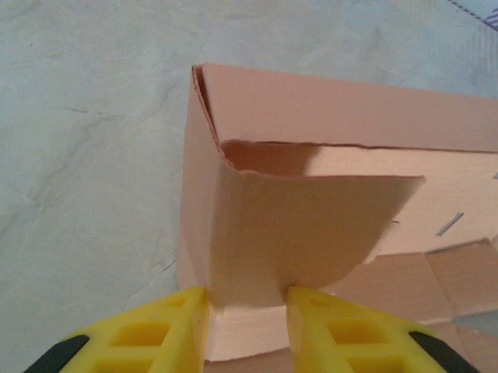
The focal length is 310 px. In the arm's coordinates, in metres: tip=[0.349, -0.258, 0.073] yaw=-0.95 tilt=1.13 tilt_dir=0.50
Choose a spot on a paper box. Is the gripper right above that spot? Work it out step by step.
Paper box: pixel (305, 167)
Where the gripper would land: (247, 302)
Gap right in the picture ≈ 0.005 m
Gap up in the picture ≈ 0.021 m
Picture right, in the arm's axes = (cos(yaw), sin(yaw)) = (cos(-0.95), sin(-0.95)) = (0.582, -0.813)
Picture up, in the arm's axes = (-sin(yaw), cos(yaw)) = (0.813, 0.582)
Move = gap right * picture right + gap up * picture up = 0.005 * (0.582, -0.813) + 0.021 * (0.813, 0.582) = (0.020, 0.008) m
Goal = tip + move = (0.349, -0.258) + (0.020, 0.008) = (0.369, -0.250) m
Length of the move = sqrt(0.020^2 + 0.008^2) = 0.022 m
Lined up (within 0.02 m)? 0.022 >= 0.02, so no
